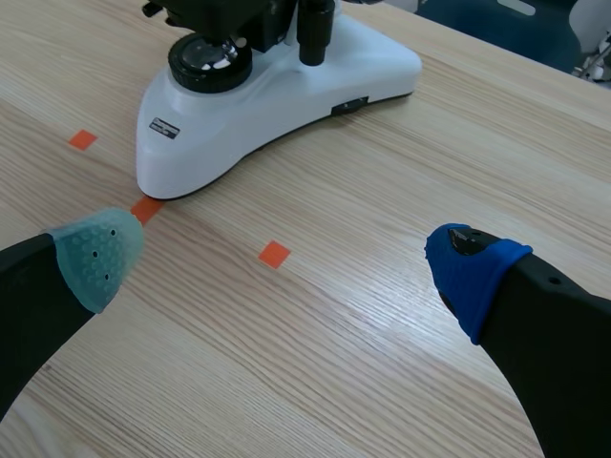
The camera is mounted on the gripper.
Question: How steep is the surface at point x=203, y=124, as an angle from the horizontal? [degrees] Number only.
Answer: 29

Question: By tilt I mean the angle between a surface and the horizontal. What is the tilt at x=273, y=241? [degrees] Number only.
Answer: 0

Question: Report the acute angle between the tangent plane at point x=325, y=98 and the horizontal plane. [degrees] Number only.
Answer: 84

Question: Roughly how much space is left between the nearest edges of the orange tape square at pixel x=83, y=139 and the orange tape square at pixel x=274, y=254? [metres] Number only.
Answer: 0.196

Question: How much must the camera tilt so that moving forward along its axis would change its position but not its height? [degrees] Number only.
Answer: 61

